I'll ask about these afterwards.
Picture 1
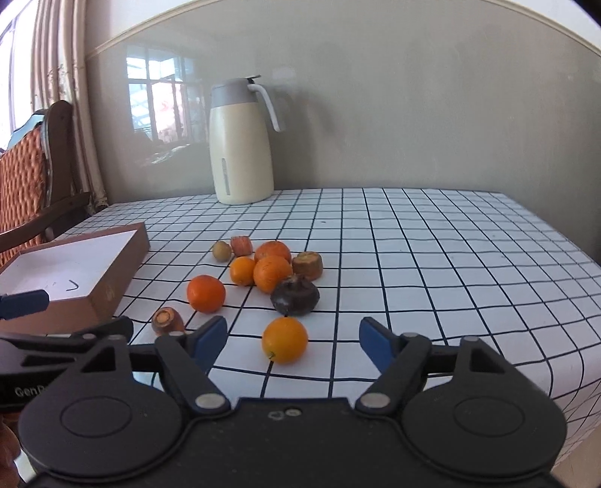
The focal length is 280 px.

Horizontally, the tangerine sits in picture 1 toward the left.
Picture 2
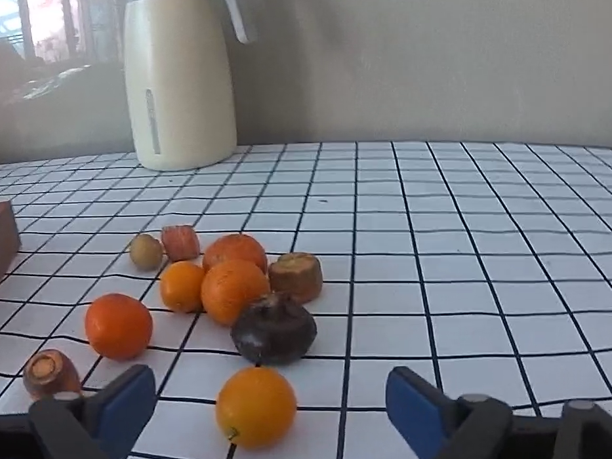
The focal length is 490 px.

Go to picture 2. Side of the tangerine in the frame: left.
